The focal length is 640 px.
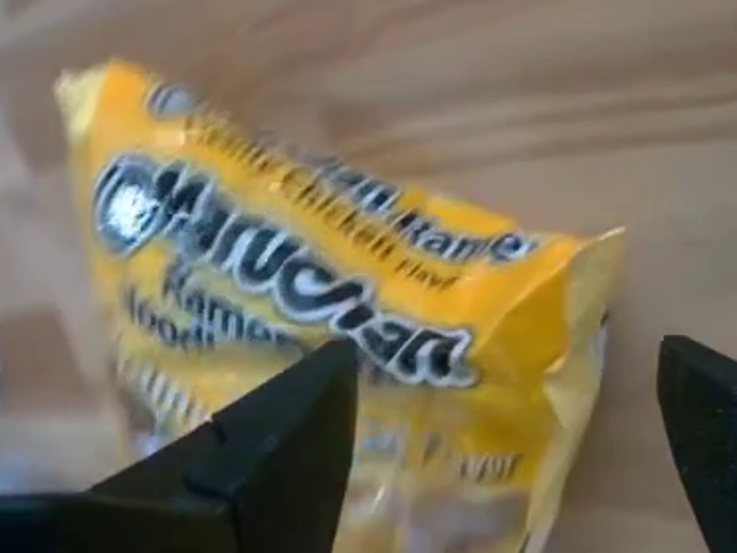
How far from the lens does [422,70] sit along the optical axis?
0.138m

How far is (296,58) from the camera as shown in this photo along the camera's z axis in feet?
0.508

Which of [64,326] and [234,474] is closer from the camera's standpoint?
[234,474]

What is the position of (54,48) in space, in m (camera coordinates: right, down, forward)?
(-0.092, -0.067, 0.199)

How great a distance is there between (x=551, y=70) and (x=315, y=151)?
6.3cm

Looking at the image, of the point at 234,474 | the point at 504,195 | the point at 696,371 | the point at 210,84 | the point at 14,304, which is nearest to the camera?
the point at 234,474

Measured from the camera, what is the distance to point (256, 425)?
0.075m

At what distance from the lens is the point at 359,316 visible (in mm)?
119

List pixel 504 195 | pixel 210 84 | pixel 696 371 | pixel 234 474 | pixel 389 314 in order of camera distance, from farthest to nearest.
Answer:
1. pixel 210 84
2. pixel 504 195
3. pixel 389 314
4. pixel 696 371
5. pixel 234 474

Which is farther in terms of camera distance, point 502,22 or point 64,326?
point 64,326

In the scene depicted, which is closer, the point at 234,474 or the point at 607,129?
the point at 234,474

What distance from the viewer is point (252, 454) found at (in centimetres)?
6.8

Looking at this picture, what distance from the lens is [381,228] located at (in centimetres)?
12.5

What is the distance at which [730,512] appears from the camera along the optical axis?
0.256ft

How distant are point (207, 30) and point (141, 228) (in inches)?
2.23

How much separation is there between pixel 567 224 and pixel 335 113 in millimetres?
61

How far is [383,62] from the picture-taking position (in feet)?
0.468

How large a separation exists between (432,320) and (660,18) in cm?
6.8

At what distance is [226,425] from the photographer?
0.076 meters

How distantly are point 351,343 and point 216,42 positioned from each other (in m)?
0.100

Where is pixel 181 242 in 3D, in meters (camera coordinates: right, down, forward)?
(-0.038, -0.007, 0.139)

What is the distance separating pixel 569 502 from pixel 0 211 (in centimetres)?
21.6

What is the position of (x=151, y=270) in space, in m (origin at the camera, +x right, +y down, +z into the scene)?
(-0.045, -0.001, 0.143)
